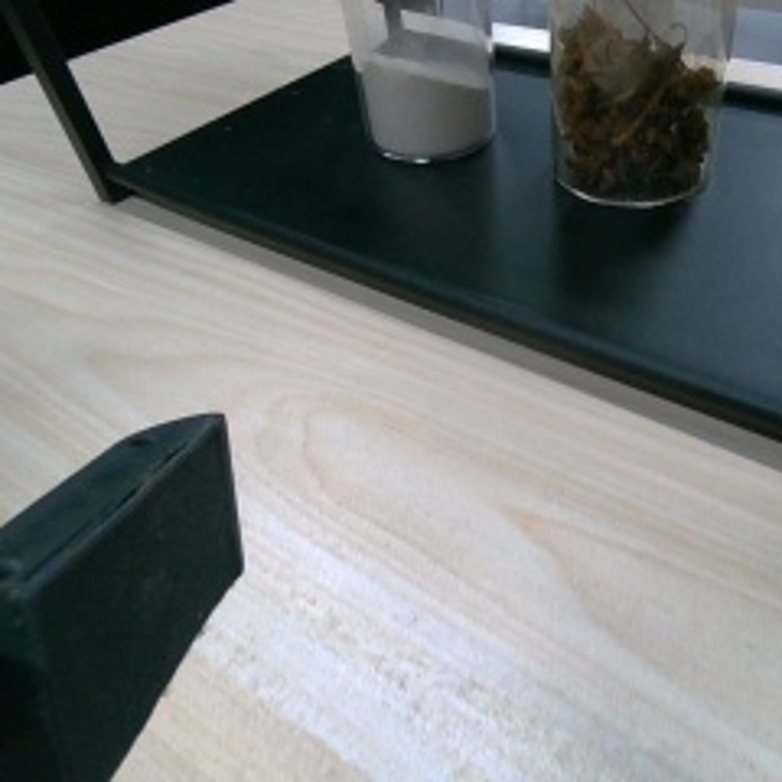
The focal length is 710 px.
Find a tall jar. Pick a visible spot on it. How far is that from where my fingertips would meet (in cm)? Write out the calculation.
Where the fingertips would meet: at (557, 432), depth ≈ 11.2 cm
Tall jar: at (637, 50), depth ≈ 23.2 cm
Forward = object depth − fingertip depth = 23.2 − 11.2 = 12.0 cm
Right of the fingertips ≈ 3.6 cm
Down from the fingertips ≈ -11.9 cm
Straight-line distance = √(forward² + right² + down²) = √(12.0² + 3.6² + (-11.9)²) = 17.3 cm
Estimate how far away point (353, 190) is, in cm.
29.4
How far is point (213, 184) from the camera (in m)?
0.30
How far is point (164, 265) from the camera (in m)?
0.28
